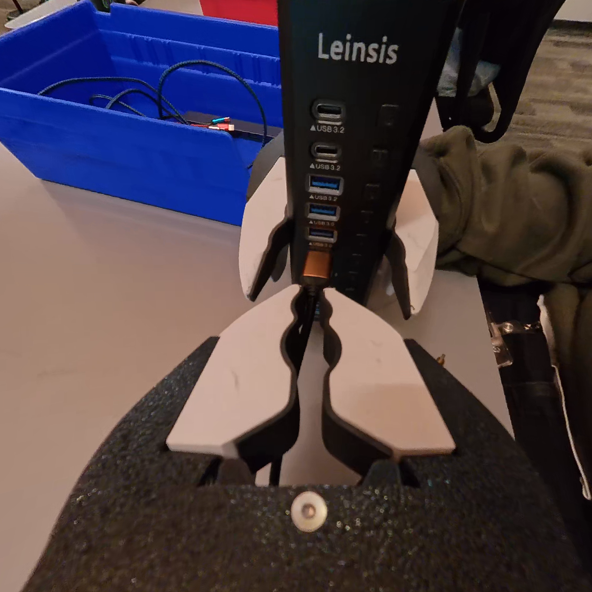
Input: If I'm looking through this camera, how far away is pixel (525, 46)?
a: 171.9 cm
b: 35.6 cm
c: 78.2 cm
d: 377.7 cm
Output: c
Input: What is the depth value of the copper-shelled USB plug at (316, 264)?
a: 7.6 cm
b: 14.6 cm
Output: b
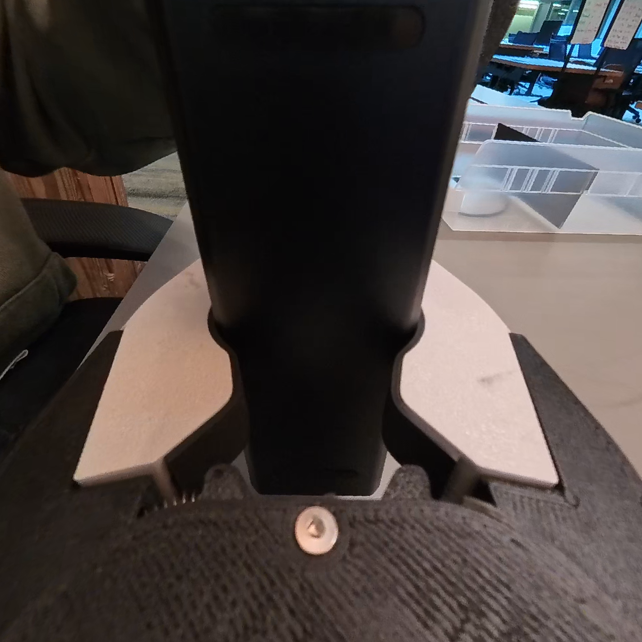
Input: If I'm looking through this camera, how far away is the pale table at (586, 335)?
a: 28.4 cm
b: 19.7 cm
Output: a
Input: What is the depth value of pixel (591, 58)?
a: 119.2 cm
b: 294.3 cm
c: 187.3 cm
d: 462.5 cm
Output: b
